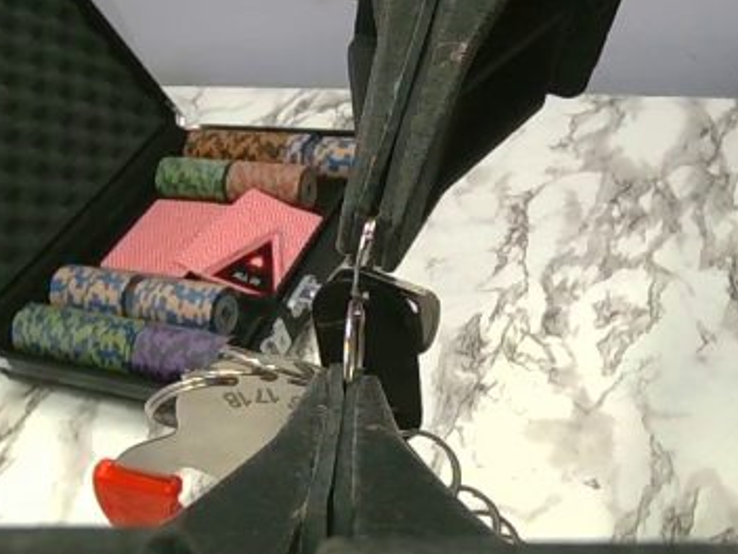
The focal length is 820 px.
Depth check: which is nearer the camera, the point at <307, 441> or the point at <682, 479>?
The point at <307, 441>

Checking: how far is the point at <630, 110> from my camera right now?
Roughly 28 inches

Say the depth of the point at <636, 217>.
Roughly 24 inches

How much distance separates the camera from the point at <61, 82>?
Roughly 27 inches

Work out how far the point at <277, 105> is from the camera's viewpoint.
Roughly 33 inches

